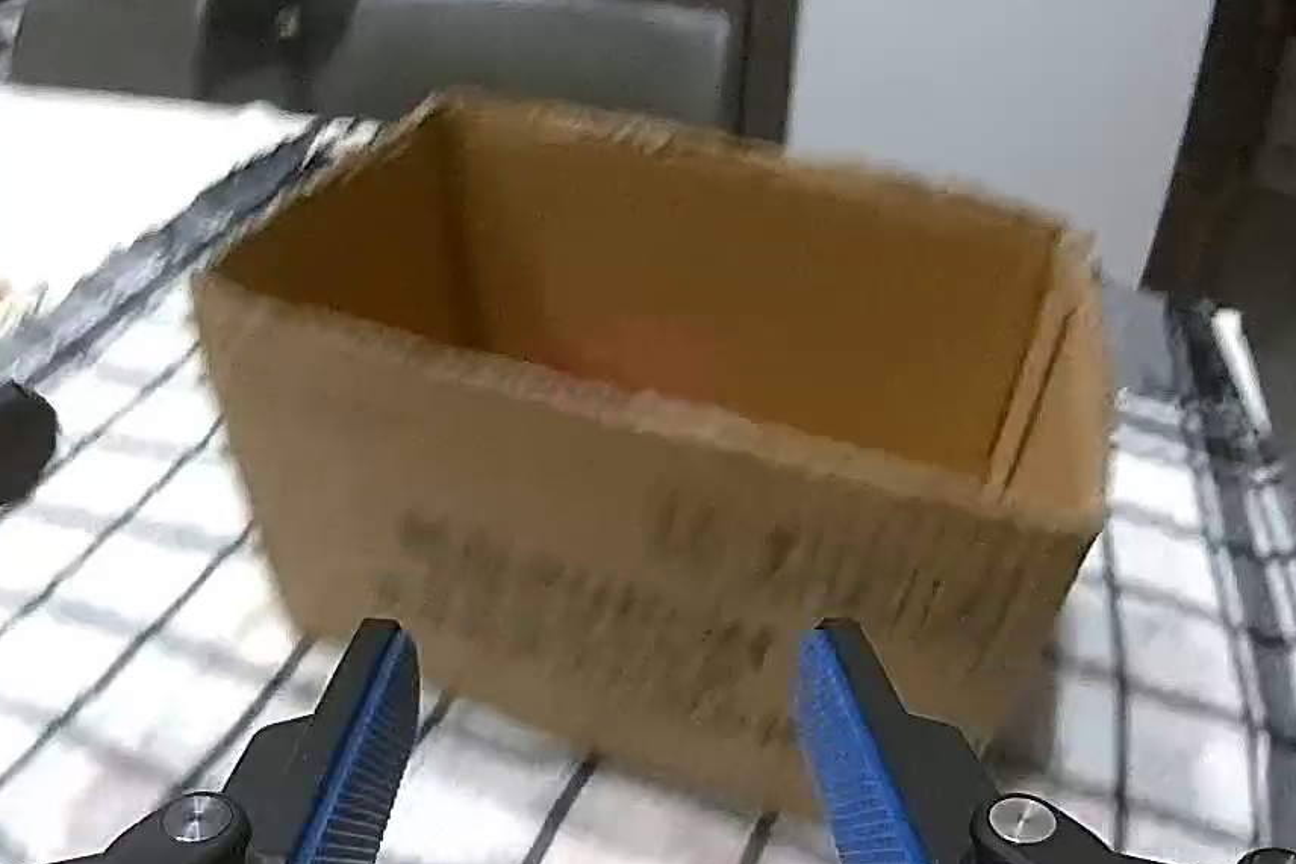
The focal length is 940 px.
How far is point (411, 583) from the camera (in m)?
0.261
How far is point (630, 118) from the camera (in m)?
0.691
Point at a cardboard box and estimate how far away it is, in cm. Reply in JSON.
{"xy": [597, 401], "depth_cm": 19.3}
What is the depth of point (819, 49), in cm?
129.2
